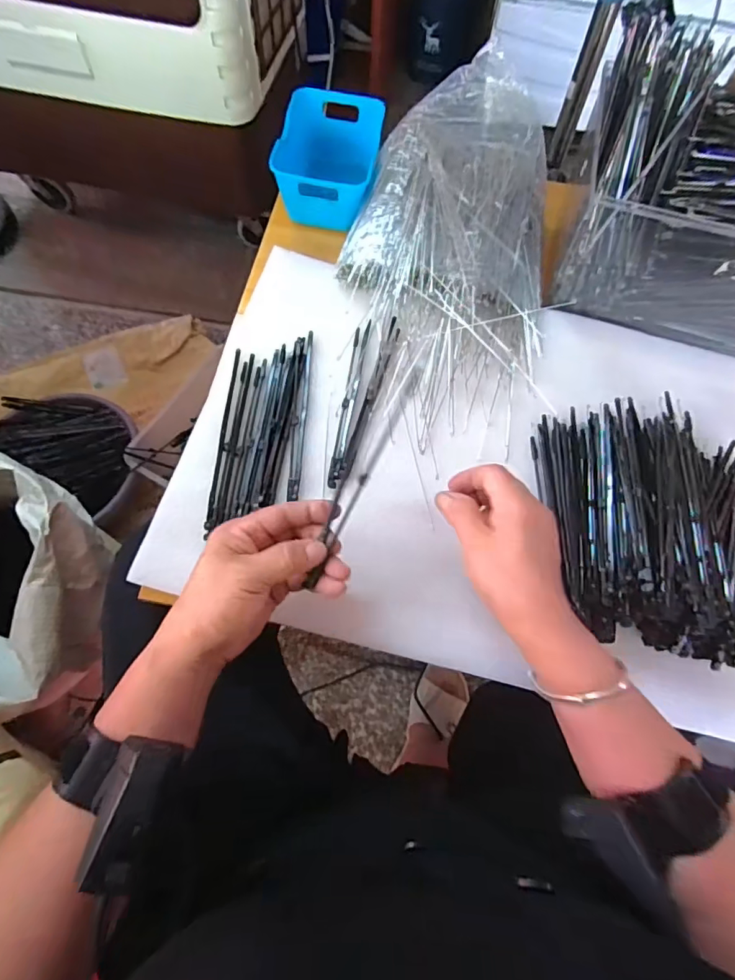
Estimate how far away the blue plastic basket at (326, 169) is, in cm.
55.7
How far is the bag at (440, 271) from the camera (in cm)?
48.8
